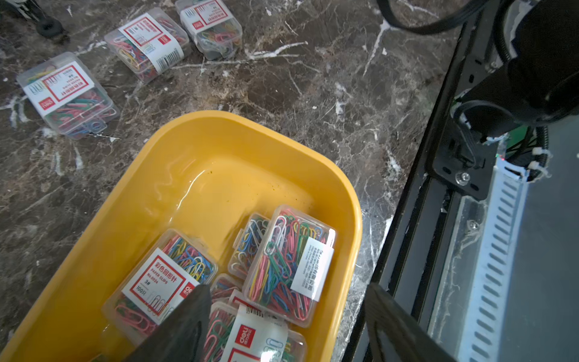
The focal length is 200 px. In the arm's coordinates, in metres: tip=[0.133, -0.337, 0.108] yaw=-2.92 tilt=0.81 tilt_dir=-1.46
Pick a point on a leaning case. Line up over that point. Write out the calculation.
Leaning case: at (288, 263)
Spot straight below the gripper: (279, 282)
Error right in the image: about 0.007 m
Error up in the image: about 0.011 m
Image right, in the arm's axes = (cos(yaw), sin(yaw)) = (cos(-2.92), sin(-2.92)) = (-0.976, -0.220)
Image up, in the arm's axes = (-sin(yaw), cos(yaw)) = (0.220, -0.976)
Move = error right * image right + error up * image up = 0.007 * (-0.976, -0.220) + 0.011 * (0.220, -0.976) = (-0.004, -0.012) m
Goal = tip + move = (0.133, -0.337) + (-0.004, -0.012) = (0.129, -0.349) m
Length of the move = sqrt((-0.004)^2 + (-0.012)^2) = 0.013 m
Already lined up (within 0.02 m)? 0.013 < 0.02, so yes
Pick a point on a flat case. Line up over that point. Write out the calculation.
Flat case: at (162, 276)
Spot straight below the gripper: (279, 282)
Error right in the image: about -0.088 m
Error up in the image: about 0.002 m
Image right, in the arm's axes = (cos(yaw), sin(yaw)) = (cos(-2.92), sin(-2.92)) = (-0.976, -0.220)
Image up, in the arm's axes = (-sin(yaw), cos(yaw)) = (0.220, -0.976)
Move = error right * image right + error up * image up = -0.088 * (-0.976, -0.220) + 0.002 * (0.220, -0.976) = (0.086, 0.017) m
Goal = tip + move = (0.133, -0.337) + (0.086, 0.017) = (0.219, -0.320) m
Length of the move = sqrt(0.086^2 + 0.017^2) = 0.088 m
Already lined up (within 0.02 m)? 0.088 >= 0.02, so no
